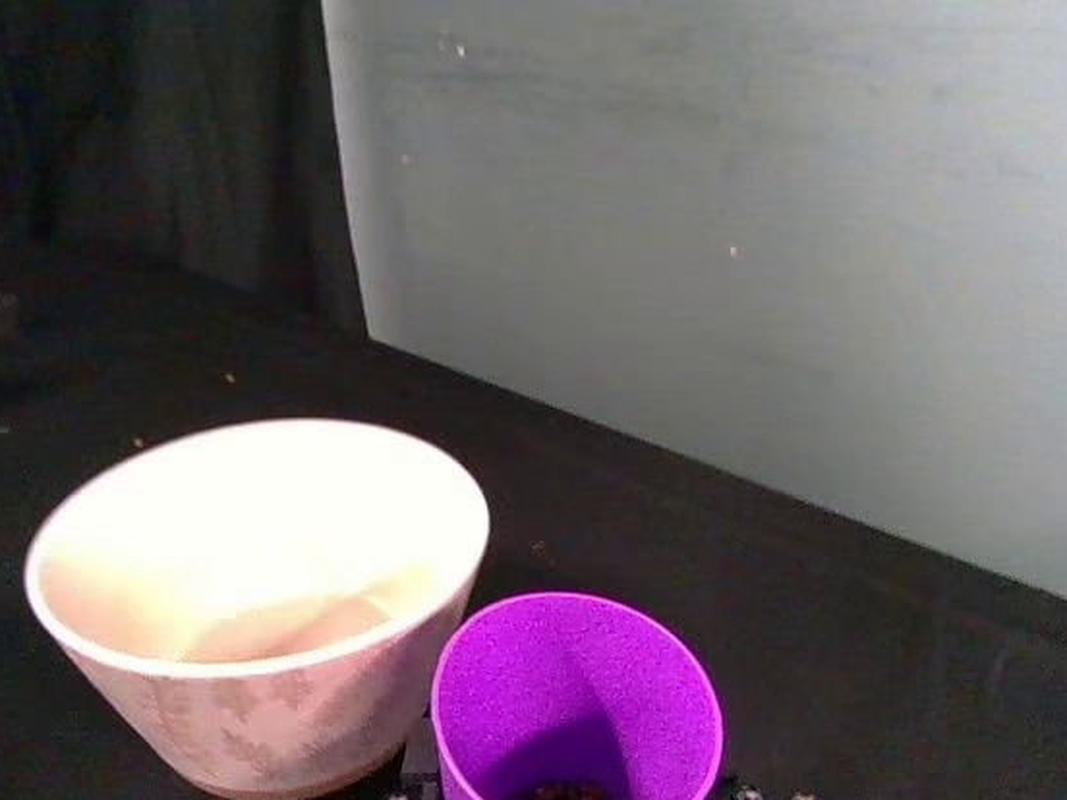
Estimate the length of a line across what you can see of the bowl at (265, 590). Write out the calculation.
Physical size: about 13.0 cm
Opposite edges: (128, 721), (426, 443)
Size in pixels = sqrt((426 - 128)^2 + (721 - 443)^2) = 408 px
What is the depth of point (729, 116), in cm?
63.7
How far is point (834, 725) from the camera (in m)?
0.273
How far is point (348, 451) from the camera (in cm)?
28.8
